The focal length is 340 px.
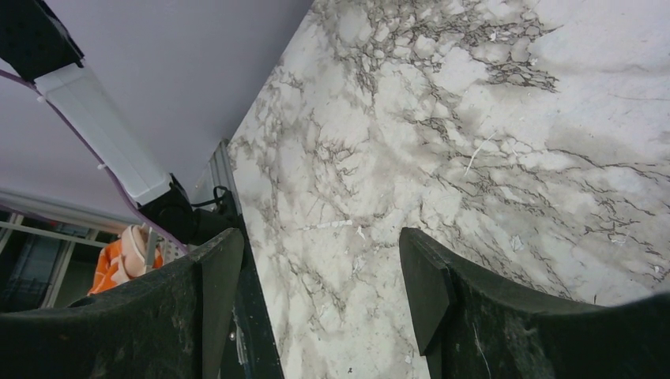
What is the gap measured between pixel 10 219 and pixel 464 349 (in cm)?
292.9

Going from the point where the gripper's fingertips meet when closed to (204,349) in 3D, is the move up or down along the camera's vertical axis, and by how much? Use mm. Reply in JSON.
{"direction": "down", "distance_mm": 29}

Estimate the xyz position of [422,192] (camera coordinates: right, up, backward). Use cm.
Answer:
(7.7, 0.0, -31.4)

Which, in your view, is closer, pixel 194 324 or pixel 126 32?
pixel 194 324

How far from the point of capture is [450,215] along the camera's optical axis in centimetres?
28.4

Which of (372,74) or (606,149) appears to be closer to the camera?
(606,149)

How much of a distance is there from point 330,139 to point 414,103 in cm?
13.6

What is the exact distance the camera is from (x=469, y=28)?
33.4 centimetres

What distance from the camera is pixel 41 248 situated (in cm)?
216.3

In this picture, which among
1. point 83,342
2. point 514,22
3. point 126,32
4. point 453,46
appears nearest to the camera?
point 83,342

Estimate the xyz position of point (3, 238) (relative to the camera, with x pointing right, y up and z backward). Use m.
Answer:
(-2.060, -0.289, -2.090)

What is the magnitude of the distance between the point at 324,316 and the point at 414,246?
26.1cm

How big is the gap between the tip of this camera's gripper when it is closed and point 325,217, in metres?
0.26

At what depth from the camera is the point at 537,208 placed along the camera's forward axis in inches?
9.21

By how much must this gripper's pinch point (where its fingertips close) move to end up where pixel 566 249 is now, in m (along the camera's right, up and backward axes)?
(0.150, -0.018, -0.064)

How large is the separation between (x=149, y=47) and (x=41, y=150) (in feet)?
1.01

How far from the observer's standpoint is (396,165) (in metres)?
0.35

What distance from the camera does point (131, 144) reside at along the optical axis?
0.46 metres

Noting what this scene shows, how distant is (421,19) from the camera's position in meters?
0.40

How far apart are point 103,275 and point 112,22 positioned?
20.34 inches

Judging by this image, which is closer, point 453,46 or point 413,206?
point 413,206

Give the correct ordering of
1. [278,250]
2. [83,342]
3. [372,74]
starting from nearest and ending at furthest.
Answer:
1. [83,342]
2. [372,74]
3. [278,250]

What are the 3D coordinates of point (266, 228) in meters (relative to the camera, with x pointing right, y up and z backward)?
(-0.106, -0.055, -0.513)

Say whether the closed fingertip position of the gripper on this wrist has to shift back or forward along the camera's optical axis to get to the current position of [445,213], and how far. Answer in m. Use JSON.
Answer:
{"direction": "forward", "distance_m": 0.139}

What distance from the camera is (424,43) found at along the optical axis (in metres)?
0.38

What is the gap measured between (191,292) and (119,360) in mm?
31

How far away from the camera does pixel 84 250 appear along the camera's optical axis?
2276 mm
